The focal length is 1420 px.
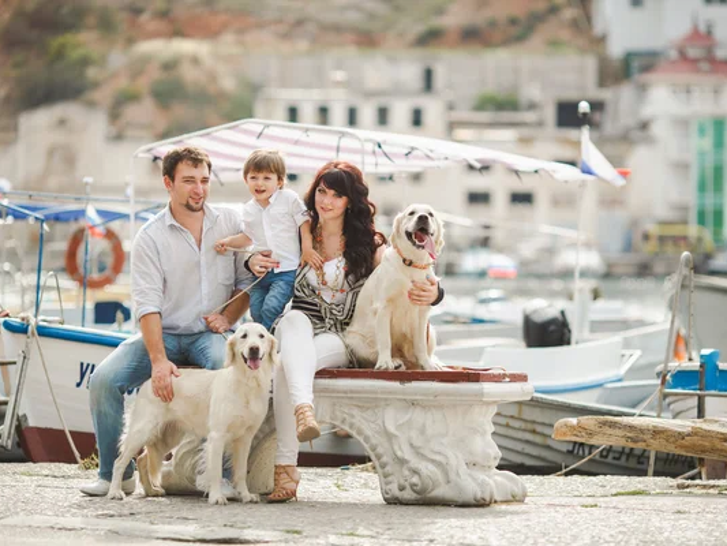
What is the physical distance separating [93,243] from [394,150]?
44.0ft

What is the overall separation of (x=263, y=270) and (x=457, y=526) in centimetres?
193

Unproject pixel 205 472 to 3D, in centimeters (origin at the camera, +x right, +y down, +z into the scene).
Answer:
(-80, 102, 725)

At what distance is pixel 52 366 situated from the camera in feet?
37.7

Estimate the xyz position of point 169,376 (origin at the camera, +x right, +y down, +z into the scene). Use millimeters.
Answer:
(-968, 515, 7129)

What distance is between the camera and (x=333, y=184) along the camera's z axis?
7.36m

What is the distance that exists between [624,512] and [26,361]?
5053mm

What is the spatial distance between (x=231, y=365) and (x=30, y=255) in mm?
68756

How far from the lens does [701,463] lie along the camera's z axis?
10199mm

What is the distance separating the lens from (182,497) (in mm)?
7445

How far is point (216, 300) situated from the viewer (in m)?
7.58

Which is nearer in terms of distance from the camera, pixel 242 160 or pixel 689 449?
pixel 689 449

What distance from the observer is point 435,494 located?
23.0 ft

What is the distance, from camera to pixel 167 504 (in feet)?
23.2

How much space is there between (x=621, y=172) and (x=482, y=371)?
8.47 meters

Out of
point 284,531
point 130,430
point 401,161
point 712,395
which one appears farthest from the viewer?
point 401,161

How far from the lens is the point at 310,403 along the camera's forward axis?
6885 mm

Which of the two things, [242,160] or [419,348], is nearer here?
[419,348]

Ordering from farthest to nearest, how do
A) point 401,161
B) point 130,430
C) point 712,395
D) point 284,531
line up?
point 401,161 > point 712,395 > point 130,430 > point 284,531

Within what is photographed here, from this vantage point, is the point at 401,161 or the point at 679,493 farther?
the point at 401,161

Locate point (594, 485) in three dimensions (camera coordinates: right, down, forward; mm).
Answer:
(1417, 1304, 8747)

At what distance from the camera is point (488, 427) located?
7147 millimetres

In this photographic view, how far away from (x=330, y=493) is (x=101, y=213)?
12.4m
